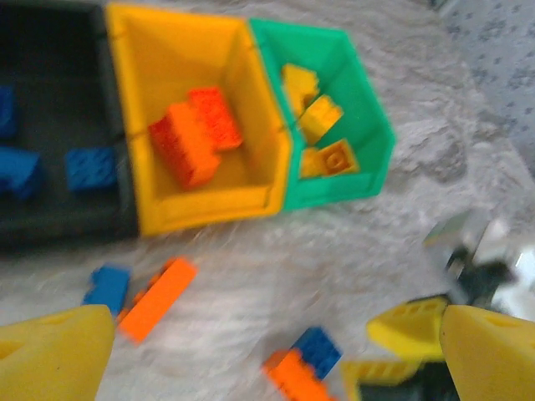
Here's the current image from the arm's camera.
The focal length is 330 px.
(1) To center the gripper on the green bin at [334, 190], go left or right?
Solution: right
(2) i need the depth for the black bin at [50, 230]
Solution: approximately 22 centimeters
(3) Tell me which way, left or right, the TCP should go for the orange bin at [209, 209].
Solution: left
(4) Determine if the black bin at [50, 230] is positioned left of the end effector. True or false?
Solution: true
